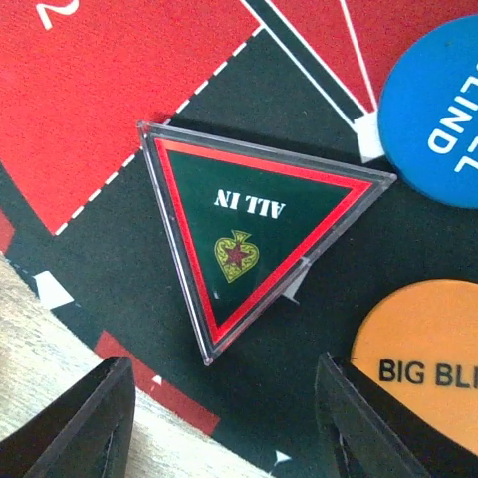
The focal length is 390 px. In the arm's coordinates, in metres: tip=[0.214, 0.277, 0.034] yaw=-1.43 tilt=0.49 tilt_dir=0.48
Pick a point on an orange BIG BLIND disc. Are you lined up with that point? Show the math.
Orange BIG BLIND disc: at (449, 369)
Going straight down, the gripper lands at: (235, 358)
Gap right in the image ≈ 0.057 m
Gap up in the image ≈ 0.001 m
Image right, in the arm's axes = (cos(yaw), sin(yaw)) = (cos(-1.43), sin(-1.43)) = (0.140, -0.990)
Image up, in the arm's axes = (-sin(yaw), cos(yaw)) = (0.990, 0.140)
Move = gap right · image right + gap up · image up = 0.057 · (0.140, -0.990) + 0.001 · (0.990, 0.140) = (0.009, -0.056) m
Target = tip + move = (0.214, 0.277) + (0.009, -0.056) = (0.223, 0.221) m
Distance to move = √(0.009² + (-0.056)²) = 0.057 m
Lined up (within 0.02 m)? 0.057 ≥ 0.02, so no
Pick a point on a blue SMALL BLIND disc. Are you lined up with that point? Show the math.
Blue SMALL BLIND disc: at (469, 111)
Going straight down, the gripper lands at: (235, 358)
Gap right in the image ≈ 0.061 m
Gap up in the image ≈ 0.068 m
Image right, in the arm's axes = (cos(yaw), sin(yaw)) = (cos(-1.43), sin(-1.43)) = (0.140, -0.990)
Image up, in the arm's axes = (-sin(yaw), cos(yaw)) = (0.990, 0.140)
Move = gap right · image right + gap up · image up = 0.061 · (0.140, -0.990) + 0.068 · (0.990, 0.140) = (0.076, -0.051) m
Target = tip + move = (0.214, 0.277) + (0.076, -0.051) = (0.290, 0.226) m
Distance to move = √(0.076² + (-0.051)²) = 0.092 m
Lined up (within 0.02 m)? 0.092 ≥ 0.02, so no
